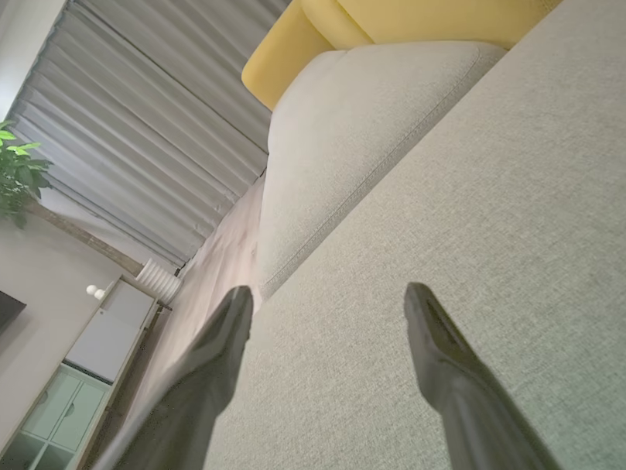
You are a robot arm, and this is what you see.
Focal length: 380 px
**Depth estimate for the spot at (143, 244), please. Answer in meters.**
4.088 metres.

**In terms of distance from the camera, by what margin does the spot at (12, 320) exceed the spot at (265, 327), in meters?**
2.032 metres.

**Report the depth value at the spot at (567, 63). Answer in meters.**
0.281 metres.

**camera to the spot at (119, 327) longer than camera to the spot at (549, 361)? Answer yes or no.**
Yes.

**From where this photo was taken, how far away is the spot at (309, 179), in meters?**
0.739 metres.

**In the actual world, the spot at (567, 63) is how far from the spot at (549, 361), in meters?**
0.236 metres.

**Could you work out the distance between the spot at (143, 244) and the spot at (119, 327), in meters?**
1.604 metres.

**how far is it the spot at (12, 320) to the spot at (309, 179)
Answer in meters.**
2.670 metres.

